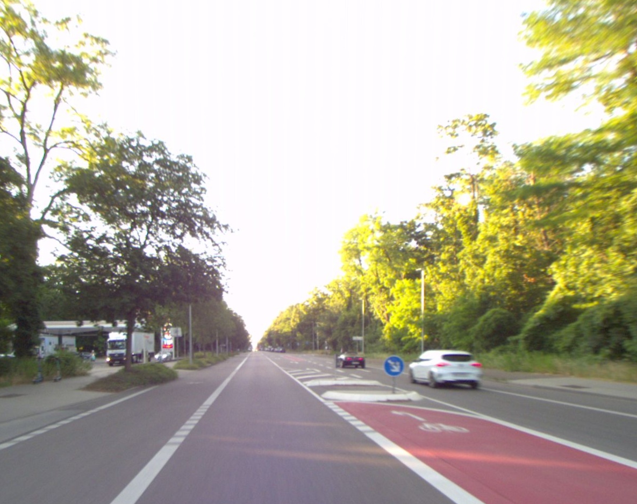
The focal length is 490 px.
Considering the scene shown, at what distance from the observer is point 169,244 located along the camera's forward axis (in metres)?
23.8

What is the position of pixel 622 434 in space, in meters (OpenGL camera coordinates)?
(5.55, -3.41, -9.32)

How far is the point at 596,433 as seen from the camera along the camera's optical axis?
9269 millimetres

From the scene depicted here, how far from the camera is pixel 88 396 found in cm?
1630

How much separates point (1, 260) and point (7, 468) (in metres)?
14.9

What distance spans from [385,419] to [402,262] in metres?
48.5

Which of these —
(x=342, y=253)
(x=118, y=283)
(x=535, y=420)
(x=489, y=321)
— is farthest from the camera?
(x=342, y=253)

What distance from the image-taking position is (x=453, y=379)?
16.5m

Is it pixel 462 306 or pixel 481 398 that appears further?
pixel 462 306

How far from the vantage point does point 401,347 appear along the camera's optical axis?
54648mm

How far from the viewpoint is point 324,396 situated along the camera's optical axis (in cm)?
1533

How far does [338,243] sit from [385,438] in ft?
204

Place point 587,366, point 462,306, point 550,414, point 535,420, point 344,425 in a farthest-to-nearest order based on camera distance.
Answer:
point 462,306, point 587,366, point 550,414, point 535,420, point 344,425

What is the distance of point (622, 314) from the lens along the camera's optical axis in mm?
24137

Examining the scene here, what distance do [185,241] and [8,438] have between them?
16627 mm

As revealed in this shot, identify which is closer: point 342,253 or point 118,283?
point 118,283

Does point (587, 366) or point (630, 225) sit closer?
point (587, 366)

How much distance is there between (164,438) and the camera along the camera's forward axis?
8.58 meters

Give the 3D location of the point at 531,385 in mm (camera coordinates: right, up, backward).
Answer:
(8343, -5403, -20029)

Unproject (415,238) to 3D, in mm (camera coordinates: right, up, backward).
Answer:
(11749, 1285, -66197)

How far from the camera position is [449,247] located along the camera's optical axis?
61.8m

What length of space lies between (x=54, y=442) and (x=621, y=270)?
28.2m

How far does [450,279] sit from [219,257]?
35029 millimetres
